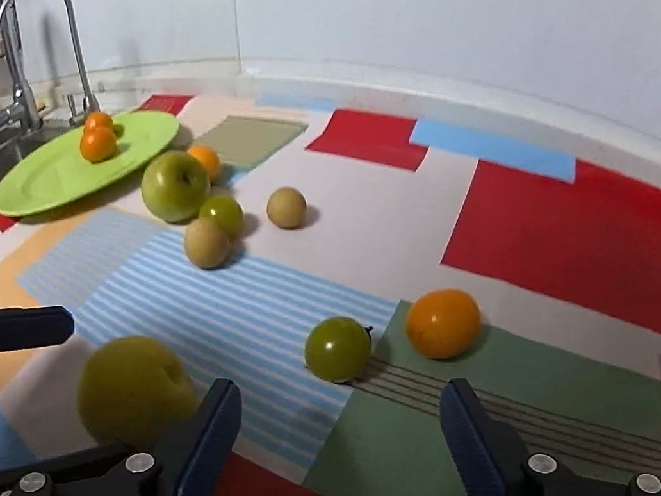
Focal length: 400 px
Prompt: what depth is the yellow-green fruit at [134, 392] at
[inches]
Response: It's roughly 4.6 inches from the lens.

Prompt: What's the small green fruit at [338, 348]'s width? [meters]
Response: About 0.027 meters.

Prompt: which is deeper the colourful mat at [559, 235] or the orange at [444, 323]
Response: My answer is the colourful mat.

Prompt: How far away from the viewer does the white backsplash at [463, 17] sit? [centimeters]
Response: Maybe 29.7 centimeters.

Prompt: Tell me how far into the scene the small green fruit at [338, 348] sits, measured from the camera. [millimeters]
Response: 158 millimeters or so.

